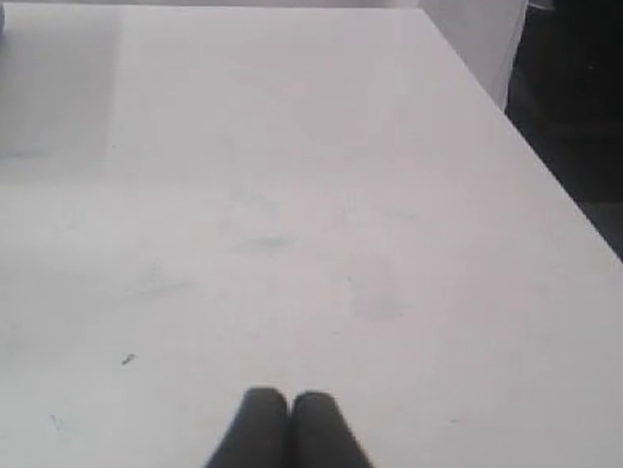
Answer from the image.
Along the viewing direction, how far away is the spot at (527, 287)? Give it in inches.
16.1
Along the viewing direction, how far away is the spot at (570, 0)? Give it in inches.
51.4
Along the viewing direction, how far away is the spot at (80, 103)? Give it in inches.
22.1
Along the viewing direction, how far away is the spot at (265, 28)? Give it in inches.
28.2
